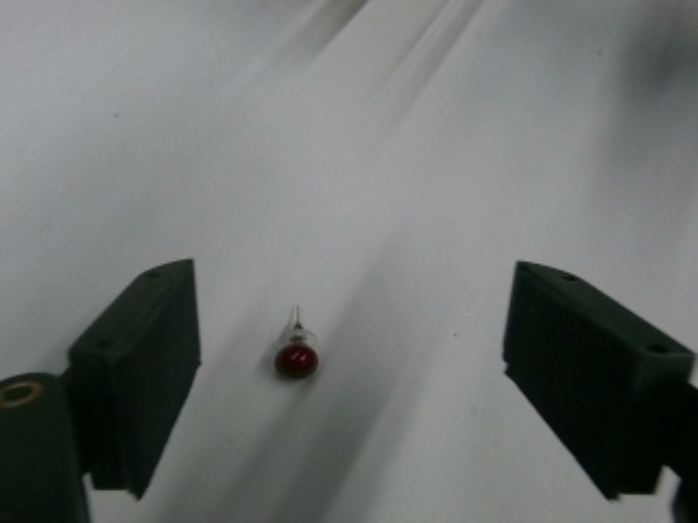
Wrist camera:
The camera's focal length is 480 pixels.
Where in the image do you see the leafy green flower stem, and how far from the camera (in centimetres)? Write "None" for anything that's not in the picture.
None
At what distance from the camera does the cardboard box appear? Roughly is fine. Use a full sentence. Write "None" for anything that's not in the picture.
None
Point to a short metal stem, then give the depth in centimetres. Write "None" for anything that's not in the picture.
column 297, row 323, 14 cm
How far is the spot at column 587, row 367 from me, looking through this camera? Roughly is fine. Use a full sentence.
As far as I can tell, the spot at column 587, row 367 is 8 cm from the camera.
